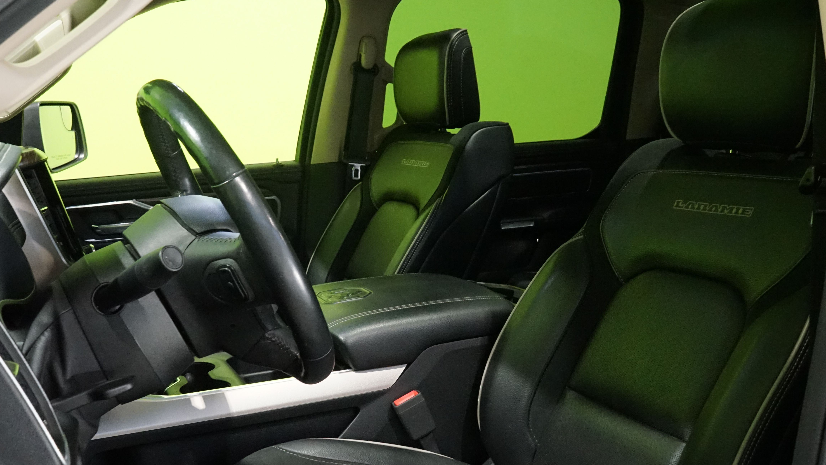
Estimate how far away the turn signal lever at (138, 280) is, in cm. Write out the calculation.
Edge pixels: (96, 306), (181, 252)
Actual span ≈ 9.8 cm
Apparent span = √((181 - 96)² + (306 - 252)²) = 101 px
Focal length ≈ 840 px
Depth = focal length × actual span / apparent span = 840 × 9.8 / 101 = 81.5 cm
